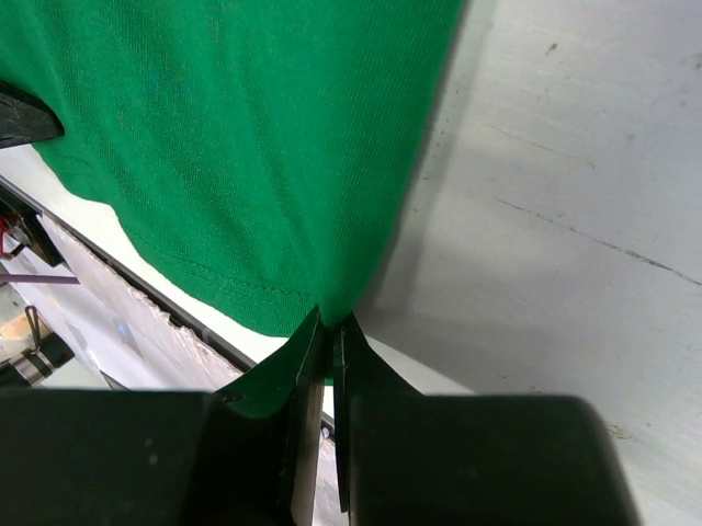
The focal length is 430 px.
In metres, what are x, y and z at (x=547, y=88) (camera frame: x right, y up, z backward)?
(0.032, 0.030, -0.070)

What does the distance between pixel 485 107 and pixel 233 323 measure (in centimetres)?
17.7

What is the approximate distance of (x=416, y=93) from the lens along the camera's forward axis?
0.083 meters

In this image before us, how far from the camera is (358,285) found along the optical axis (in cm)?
12.2

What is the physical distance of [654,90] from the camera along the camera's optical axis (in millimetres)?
62

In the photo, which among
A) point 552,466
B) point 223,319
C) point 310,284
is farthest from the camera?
point 223,319

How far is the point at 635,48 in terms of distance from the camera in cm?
6.1

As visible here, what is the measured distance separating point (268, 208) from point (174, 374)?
339mm

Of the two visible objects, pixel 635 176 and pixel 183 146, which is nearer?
pixel 635 176

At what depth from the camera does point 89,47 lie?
14.2 centimetres

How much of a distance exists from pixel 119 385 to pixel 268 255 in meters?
0.766

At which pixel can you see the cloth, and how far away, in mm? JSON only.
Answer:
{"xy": [221, 143], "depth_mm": 129}

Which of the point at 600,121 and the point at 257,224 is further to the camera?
the point at 257,224

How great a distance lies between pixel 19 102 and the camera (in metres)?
0.178

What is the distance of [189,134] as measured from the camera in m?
0.136

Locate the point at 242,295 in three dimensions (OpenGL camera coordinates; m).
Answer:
(-0.044, -0.011, -0.176)

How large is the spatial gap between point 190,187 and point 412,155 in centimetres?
9.4

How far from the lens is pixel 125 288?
29.1 centimetres
